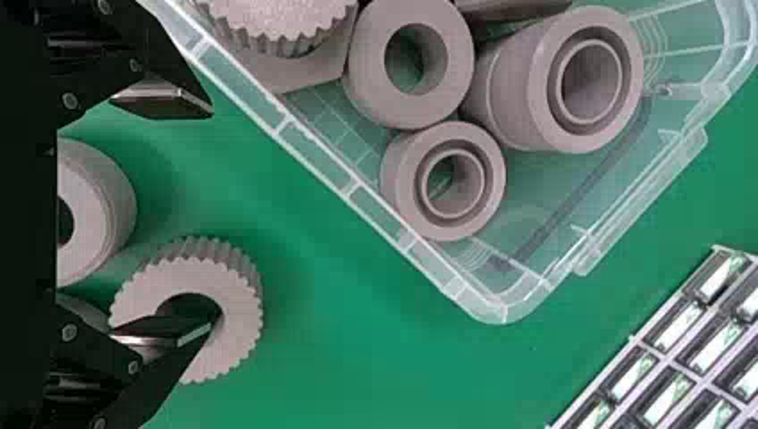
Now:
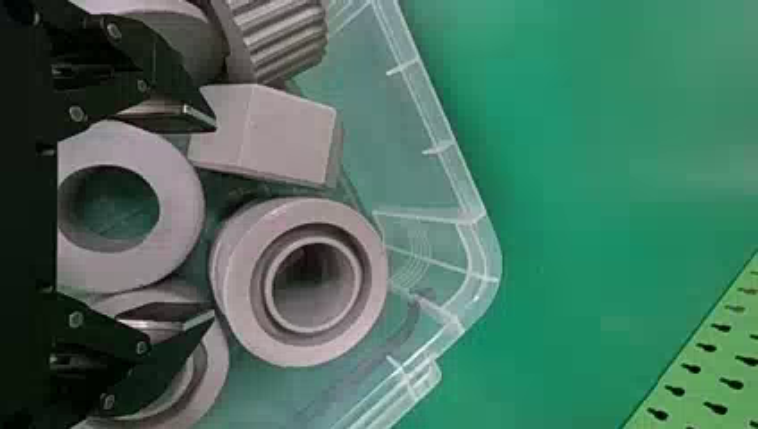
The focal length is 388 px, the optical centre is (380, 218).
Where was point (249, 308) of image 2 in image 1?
[545, 109]
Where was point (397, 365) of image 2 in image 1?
[675, 132]
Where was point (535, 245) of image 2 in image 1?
hidden
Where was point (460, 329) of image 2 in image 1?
[726, 95]
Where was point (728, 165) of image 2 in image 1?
out of view
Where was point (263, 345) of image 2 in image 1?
[556, 138]
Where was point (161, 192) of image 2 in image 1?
[444, 40]
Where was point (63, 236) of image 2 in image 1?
[391, 88]
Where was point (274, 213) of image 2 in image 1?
[555, 26]
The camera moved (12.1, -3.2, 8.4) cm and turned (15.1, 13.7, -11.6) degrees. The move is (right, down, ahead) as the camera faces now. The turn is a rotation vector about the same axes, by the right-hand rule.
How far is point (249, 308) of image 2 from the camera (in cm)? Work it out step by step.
Same point in image 1: (545, 109)
Lens distortion: small
With the camera's turn undone = (545, 109) rotated by (-15.1, -13.7, 11.6) degrees = (448, 240)
Parallax in x = 448 − 249 = 199 px
Pixels from centre = 448 − 380 = 68 px
Depth = (focal length × move right − pixels from centre × move ahead) / parallax = (388 × 12.1 − 68 × 8.4) / 199 = (4694.8 − 571.2) / 199 = 4123.6 / 199 = 20.7 cm
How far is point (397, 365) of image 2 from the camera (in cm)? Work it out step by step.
Same point in image 1: (675, 132)
Lens distortion: small
With the camera's turn undone = (675, 132) rotated by (-15.1, -13.7, 11.6) degrees = (548, 284)
Parallax in x = 548 − 397 = 151 px
Pixels from centre = 548 − 380 = 168 px
Depth = (focal length × move right − pixels from centre × move ahead) / parallax = (388 × 12.1 − 168 × 8.4) / 151 = (4694.8 − 1411.2) / 151 = 3283.6 / 151 = 21.7 cm
